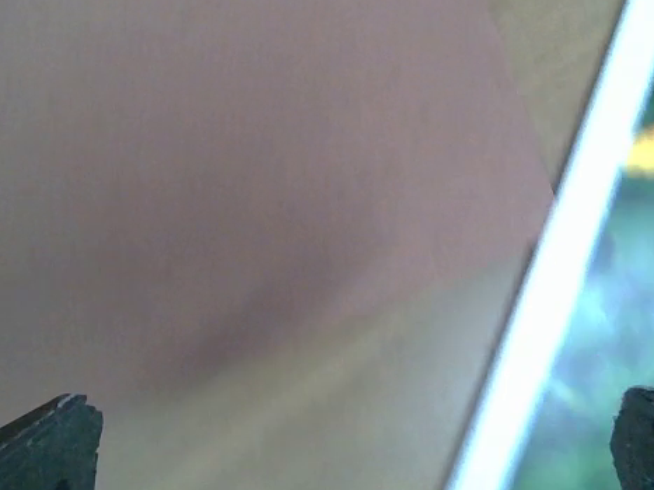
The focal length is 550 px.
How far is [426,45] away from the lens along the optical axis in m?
0.161

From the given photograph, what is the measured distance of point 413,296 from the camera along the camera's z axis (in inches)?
6.44

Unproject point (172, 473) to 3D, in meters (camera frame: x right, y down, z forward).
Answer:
(-0.044, 0.066, 0.160)

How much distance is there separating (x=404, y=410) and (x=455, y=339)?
0.086ft

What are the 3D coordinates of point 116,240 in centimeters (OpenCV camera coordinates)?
(-5.9, -0.1, 15.7)

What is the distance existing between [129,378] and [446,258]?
98 mm

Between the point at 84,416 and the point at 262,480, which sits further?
the point at 262,480

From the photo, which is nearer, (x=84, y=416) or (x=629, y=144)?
(x=84, y=416)

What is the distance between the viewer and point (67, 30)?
154 millimetres

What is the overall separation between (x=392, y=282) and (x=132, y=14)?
0.107 meters

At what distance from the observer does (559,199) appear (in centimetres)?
16.6

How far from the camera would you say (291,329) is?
0.161 meters

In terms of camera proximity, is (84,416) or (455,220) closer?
(84,416)

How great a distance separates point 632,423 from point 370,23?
0.125 m

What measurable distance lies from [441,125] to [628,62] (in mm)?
64

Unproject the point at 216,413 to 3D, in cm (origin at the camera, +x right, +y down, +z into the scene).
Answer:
(-3.2, 4.8, 16.1)

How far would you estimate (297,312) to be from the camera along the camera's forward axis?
16.1cm

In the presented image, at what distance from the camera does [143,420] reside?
0.159 m

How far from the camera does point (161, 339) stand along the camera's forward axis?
0.159 m

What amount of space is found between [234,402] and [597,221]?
0.402 feet

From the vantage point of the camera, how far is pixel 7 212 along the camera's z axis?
0.506 ft
